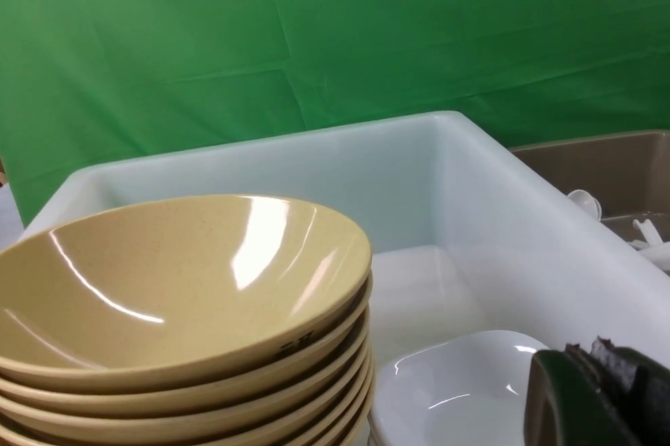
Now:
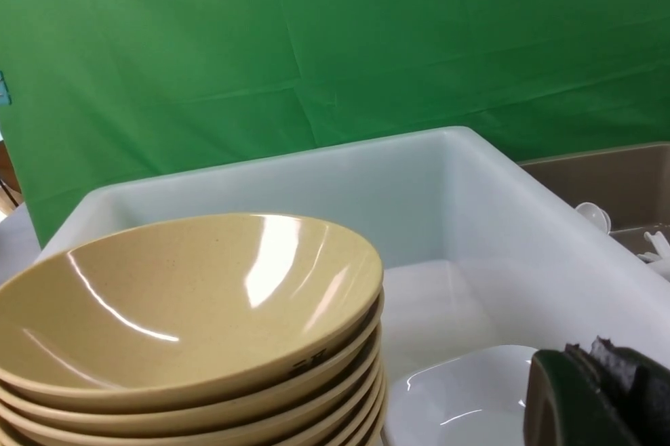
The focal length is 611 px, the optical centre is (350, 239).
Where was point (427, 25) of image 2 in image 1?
[420, 7]
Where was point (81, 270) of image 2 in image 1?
[63, 250]
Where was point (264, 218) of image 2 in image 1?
[252, 200]
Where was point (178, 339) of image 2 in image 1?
[162, 320]
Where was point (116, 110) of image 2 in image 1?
[101, 89]
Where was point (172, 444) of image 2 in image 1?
[155, 426]
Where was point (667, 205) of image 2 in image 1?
[656, 193]
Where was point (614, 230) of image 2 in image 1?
[604, 218]
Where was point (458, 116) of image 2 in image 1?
[449, 101]
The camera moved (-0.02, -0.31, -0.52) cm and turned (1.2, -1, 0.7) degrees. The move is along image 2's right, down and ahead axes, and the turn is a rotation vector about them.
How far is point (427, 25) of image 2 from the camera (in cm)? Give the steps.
Same point in image 1: (420, 7)
Lens distortion: small
With the camera's turn undone = (420, 7) rotated by (-1.2, 1, -0.7) degrees = (427, 20)
Disparity in y = 20 - 25 = -5 px, too small to triangulate
Estimated depth ≈ 64.1 cm
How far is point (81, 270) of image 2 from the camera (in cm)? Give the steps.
Same point in image 1: (63, 250)
Lens distortion: small
With the camera's turn undone = (63, 250) rotated by (-1.2, 1, -0.7) degrees = (76, 266)
Disparity in x = 76 - 81 = -5 px, too small to triangulate
Estimated depth ≈ 42.4 cm
